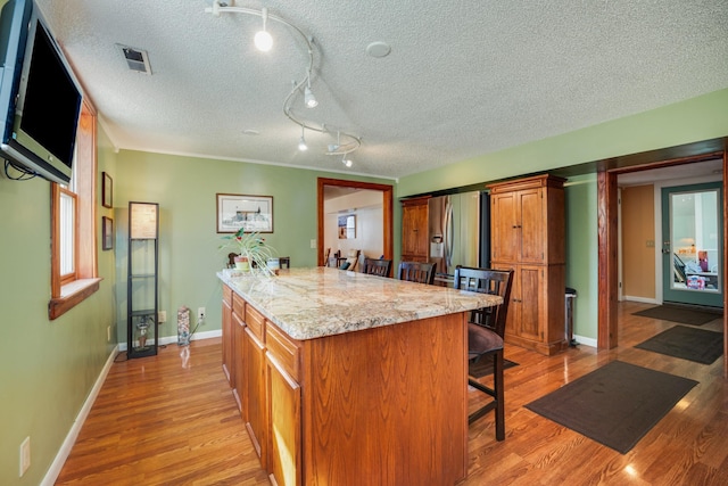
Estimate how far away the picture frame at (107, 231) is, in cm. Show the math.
Endpoints: (107, 216), (107, 250)
True size ~ 34.3 cm
Apparent size = 250 - 216 = 34 px
Focal length ~ 320 px
Distance = focal length * true size / apparent size = 320 * 34.3 / 34 = 322.8 cm
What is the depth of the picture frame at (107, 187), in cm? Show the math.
Endpoints: (106, 172), (106, 208)
True size ~ 35.4 cm
Apparent size = 208 - 172 = 36 px
Distance = focal length * true size / apparent size = 320 * 35.4 / 36 = 314.7 cm
